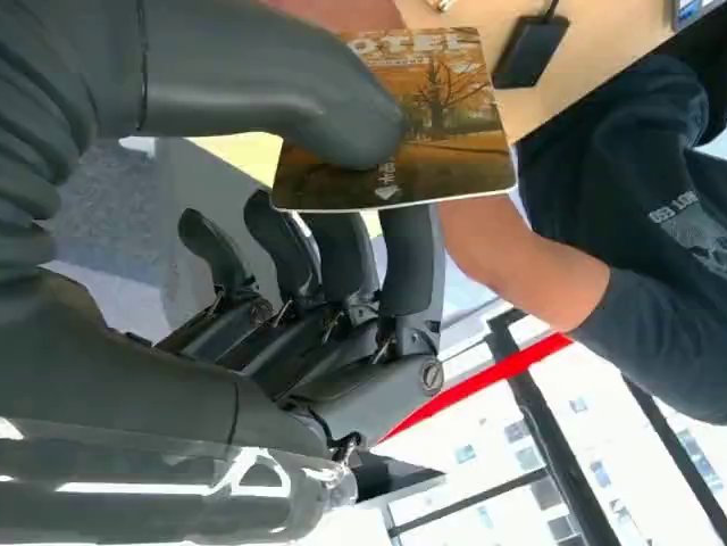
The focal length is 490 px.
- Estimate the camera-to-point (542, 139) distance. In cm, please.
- 65.6 cm
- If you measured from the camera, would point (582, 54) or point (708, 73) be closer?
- point (582, 54)
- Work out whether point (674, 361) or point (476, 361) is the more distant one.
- point (476, 361)
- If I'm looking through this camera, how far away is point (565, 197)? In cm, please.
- 62.7 cm
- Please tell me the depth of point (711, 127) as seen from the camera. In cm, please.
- 73.0 cm
